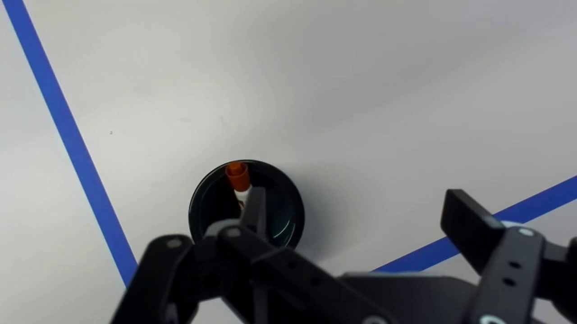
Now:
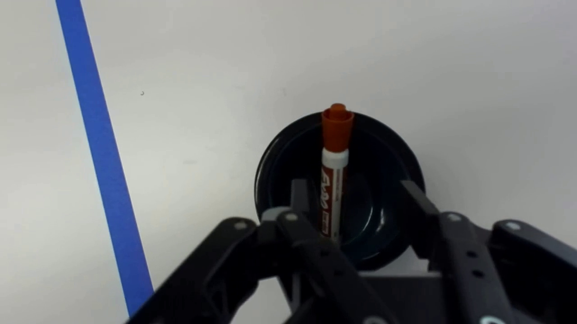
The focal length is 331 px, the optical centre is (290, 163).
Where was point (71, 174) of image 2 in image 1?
[70, 201]
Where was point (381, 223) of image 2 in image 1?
[287, 227]
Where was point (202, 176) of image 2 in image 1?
[165, 193]
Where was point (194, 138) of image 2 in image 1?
[156, 165]
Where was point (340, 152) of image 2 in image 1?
[245, 190]
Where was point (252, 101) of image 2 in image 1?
[196, 131]
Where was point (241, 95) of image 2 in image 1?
[187, 126]
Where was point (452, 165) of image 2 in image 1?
[355, 167]
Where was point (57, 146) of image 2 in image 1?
[55, 181]
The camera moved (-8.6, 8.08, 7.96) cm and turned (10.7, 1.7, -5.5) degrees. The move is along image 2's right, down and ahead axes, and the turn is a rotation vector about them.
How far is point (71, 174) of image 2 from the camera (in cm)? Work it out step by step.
Same point in image 1: (70, 201)
Lens distortion: small
Without the rotation = (70, 201) rotated by (-10.7, -1.7, 5.5) degrees = (42, 244)
Shift in y = 244 − 174 = 70 px
Pixels from centre = 244 − 163 = 81 px
Depth = (focal length × move down − pixels from centre × move ahead) / shift = (331 × 8.08 − 81 × 7.96) / 70 = (2674.48 − 644.76) / 70 = 2029.72 / 70 = 29.0 cm
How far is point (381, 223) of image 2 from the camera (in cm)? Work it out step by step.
Same point in image 1: (287, 227)
Lens distortion: small
Without the rotation = (287, 227) rotated by (-10.7, -1.7, 5.5) degrees = (267, 293)
Shift in x = 267 − 381 = -114 px
Pixels from centre = 267 − 290 = -23 px
Depth = (focal length × move right − pixels from centre × move ahead) / shift = (331 × (-8.6) − (-23) × 7.96) / (-114) = (-2846.6 − (-183.08)) / (-114) = -2663.52 / (-114) = 23.4 cm
